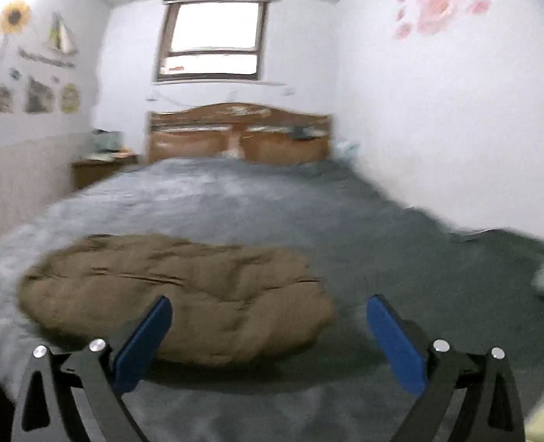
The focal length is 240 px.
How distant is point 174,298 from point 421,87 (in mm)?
1411

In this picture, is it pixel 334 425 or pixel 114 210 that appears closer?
pixel 334 425

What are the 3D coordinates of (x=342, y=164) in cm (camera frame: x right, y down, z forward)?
(59.8, -47.6, 191.5)

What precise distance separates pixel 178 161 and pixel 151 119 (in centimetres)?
75.6

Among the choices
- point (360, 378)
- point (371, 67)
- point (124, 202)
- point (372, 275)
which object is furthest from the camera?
point (371, 67)

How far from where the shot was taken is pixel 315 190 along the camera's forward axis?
132.4 cm

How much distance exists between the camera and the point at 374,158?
153.5 centimetres

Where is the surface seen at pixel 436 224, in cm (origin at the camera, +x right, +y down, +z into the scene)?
(71.5, 1.2, 85.8)

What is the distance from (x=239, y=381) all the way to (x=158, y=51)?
105.59 inches

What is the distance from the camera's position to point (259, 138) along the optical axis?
82.36 inches

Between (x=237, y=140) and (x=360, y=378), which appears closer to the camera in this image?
(x=360, y=378)

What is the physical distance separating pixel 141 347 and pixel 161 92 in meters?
2.507

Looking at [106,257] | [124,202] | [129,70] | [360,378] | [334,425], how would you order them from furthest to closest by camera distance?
[129,70] > [124,202] > [106,257] > [360,378] > [334,425]

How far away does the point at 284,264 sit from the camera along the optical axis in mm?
384

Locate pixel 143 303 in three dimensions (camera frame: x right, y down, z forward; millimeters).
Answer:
(-161, 102, 254)

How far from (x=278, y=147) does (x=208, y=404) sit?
81.59 inches

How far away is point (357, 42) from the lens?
60.12 inches

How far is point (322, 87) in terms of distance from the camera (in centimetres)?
207.6

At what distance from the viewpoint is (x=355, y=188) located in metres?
1.415

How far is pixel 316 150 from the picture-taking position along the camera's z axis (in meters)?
2.117

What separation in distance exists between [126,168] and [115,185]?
27.90 inches

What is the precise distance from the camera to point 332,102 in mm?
2133

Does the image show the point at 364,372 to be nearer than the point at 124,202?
Yes
